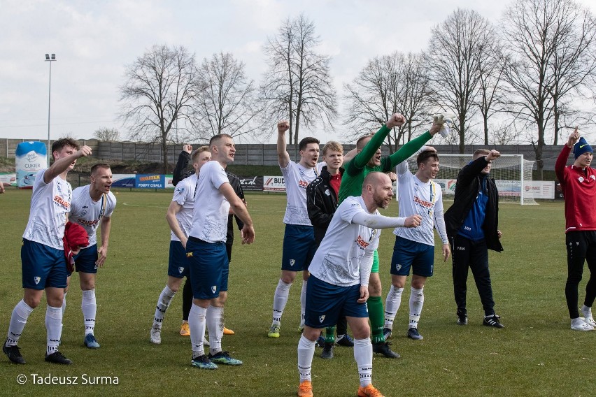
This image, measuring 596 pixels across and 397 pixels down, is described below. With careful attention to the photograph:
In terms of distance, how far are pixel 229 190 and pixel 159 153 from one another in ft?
221

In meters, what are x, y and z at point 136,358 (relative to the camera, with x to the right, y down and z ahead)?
(-1.68, 1.68, 6.69)

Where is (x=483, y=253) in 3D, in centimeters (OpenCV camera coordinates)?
(246, 73, 853)

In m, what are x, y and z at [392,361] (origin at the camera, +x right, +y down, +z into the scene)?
(0.99, 1.70, 6.66)

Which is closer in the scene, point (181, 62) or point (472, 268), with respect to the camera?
point (472, 268)

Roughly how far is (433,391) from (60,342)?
4.27 metres

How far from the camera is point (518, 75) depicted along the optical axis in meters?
51.2

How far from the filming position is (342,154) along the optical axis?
702 cm

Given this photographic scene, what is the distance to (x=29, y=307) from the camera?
646cm

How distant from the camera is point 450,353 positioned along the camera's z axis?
6910 millimetres

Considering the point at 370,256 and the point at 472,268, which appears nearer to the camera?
the point at 370,256

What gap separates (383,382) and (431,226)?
2526 mm

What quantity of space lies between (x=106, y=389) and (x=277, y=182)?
163ft

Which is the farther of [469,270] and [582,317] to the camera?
[469,270]

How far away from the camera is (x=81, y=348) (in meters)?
7.11

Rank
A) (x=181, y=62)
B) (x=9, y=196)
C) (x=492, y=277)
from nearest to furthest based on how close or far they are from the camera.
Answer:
(x=492, y=277) → (x=9, y=196) → (x=181, y=62)

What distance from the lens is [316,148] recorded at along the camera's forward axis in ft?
24.9

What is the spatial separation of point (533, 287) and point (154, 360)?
6881mm

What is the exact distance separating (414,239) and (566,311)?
2.91 metres

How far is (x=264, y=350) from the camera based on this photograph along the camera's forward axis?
715 cm

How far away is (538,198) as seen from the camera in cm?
4466

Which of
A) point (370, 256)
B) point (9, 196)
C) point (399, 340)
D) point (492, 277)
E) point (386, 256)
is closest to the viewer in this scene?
point (370, 256)

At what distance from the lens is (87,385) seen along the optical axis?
18.9ft
